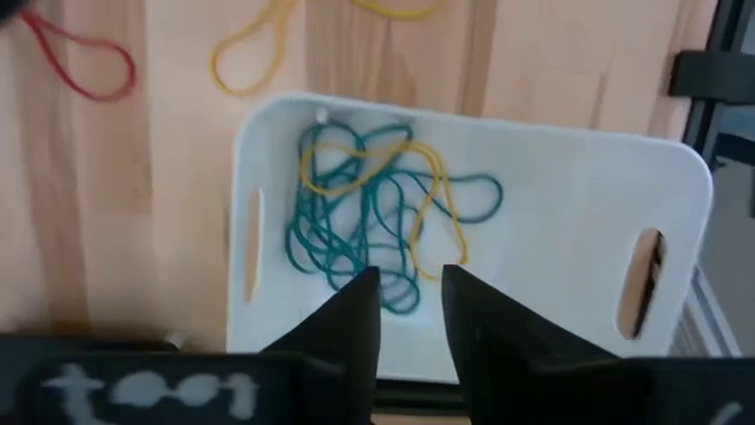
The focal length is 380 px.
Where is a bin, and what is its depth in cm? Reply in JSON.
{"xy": [566, 202], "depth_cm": 23.8}
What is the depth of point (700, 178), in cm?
15.8
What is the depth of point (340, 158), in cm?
22.7
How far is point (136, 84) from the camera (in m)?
0.217
